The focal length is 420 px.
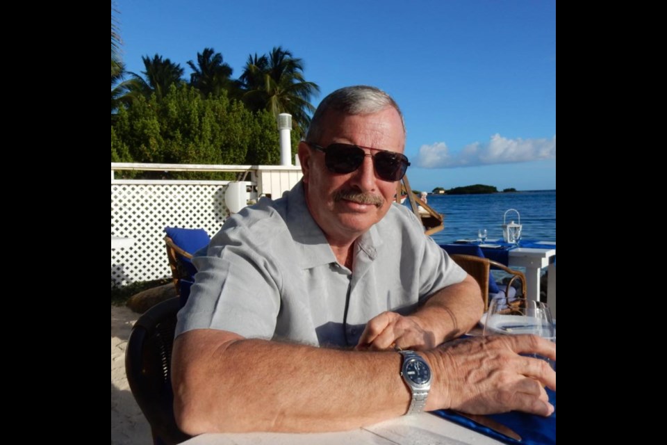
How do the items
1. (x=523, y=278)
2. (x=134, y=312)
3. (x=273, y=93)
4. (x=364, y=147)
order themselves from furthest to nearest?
(x=273, y=93), (x=134, y=312), (x=523, y=278), (x=364, y=147)

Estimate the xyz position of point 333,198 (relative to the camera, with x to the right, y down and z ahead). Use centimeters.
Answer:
(0, -9, 154)

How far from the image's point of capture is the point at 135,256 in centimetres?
804

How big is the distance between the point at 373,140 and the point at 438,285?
68 centimetres

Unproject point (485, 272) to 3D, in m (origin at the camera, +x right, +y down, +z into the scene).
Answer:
(1.15, 0.38, 3.17)

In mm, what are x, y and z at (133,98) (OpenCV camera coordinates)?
(-11198, -6952, 23500)

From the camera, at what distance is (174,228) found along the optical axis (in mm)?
4340

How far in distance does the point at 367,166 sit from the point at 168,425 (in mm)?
1063

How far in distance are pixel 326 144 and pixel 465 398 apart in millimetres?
961

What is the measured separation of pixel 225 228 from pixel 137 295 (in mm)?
5600

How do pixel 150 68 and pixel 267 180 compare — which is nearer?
pixel 267 180

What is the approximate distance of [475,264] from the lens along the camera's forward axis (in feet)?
10.6

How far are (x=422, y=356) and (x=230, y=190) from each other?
7646mm

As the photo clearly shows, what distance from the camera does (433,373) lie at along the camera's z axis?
970 mm

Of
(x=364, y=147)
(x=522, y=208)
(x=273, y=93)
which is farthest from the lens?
(x=522, y=208)

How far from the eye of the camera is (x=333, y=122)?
1533mm

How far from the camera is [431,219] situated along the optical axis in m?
5.89

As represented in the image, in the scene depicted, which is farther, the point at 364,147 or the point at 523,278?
the point at 523,278

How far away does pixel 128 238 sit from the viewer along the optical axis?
711 cm

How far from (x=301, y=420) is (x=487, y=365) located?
47 centimetres

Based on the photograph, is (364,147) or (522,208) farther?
(522,208)

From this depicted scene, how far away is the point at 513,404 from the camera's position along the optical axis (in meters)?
0.93

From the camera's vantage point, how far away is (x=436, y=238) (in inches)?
681
